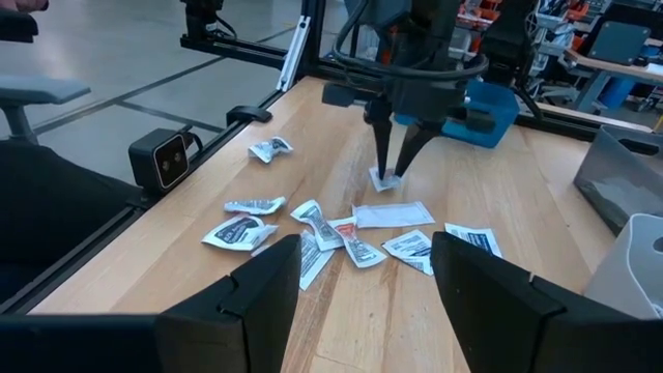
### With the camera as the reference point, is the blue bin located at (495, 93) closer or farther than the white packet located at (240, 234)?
farther

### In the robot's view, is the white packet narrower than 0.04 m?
nope

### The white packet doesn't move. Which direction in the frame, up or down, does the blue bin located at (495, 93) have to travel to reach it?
down

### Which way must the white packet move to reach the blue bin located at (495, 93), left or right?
right

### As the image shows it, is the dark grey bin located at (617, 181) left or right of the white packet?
right

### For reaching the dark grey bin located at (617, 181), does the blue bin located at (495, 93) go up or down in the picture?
down

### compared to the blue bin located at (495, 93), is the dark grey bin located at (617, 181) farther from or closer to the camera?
closer

